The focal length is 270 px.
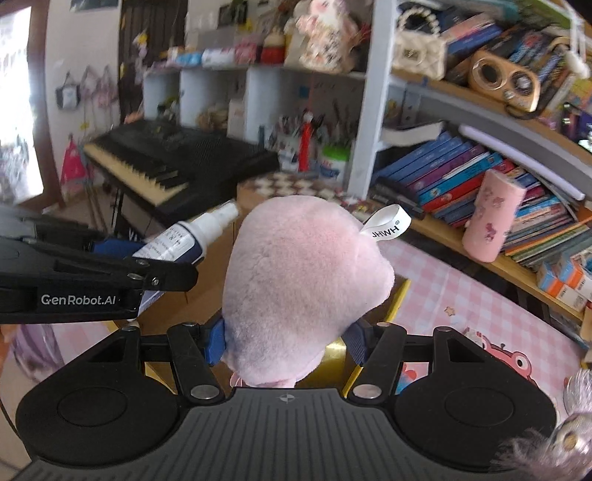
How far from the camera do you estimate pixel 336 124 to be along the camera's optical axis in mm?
755

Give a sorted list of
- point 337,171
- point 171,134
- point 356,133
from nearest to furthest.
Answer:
point 337,171
point 356,133
point 171,134

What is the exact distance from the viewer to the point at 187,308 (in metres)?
0.339

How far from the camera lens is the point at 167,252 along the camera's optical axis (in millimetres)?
169

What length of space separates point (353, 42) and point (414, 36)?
154 mm

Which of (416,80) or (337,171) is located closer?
(416,80)

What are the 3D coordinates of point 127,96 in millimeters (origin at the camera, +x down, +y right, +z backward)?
(-1233, -1305, -1763)

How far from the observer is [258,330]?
4.03 inches

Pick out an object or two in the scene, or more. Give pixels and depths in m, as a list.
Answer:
- pink plush (300, 289): 0.099 m

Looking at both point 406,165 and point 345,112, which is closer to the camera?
point 406,165

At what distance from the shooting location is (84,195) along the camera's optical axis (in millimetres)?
1954

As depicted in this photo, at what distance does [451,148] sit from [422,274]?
268 millimetres

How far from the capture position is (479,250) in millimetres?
422

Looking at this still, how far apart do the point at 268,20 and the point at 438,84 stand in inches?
27.00

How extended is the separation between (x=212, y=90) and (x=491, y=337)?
1215mm

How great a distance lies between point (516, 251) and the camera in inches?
16.66

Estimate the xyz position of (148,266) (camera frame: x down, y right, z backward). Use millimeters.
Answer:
(11, -75, -139)

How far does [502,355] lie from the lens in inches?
11.65
